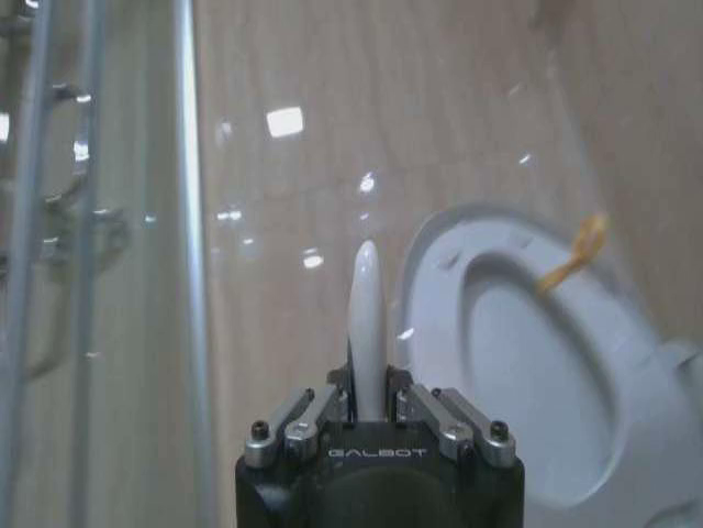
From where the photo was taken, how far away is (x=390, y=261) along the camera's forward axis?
0.951 metres

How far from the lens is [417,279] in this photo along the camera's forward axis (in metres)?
0.604

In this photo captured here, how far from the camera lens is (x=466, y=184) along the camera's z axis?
100.2 cm

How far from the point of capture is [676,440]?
47.5 centimetres

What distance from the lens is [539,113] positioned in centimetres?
105.1

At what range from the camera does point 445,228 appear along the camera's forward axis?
654 millimetres

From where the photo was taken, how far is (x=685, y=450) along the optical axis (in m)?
0.472

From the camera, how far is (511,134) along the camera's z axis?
40.73 inches

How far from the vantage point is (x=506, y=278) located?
0.613m
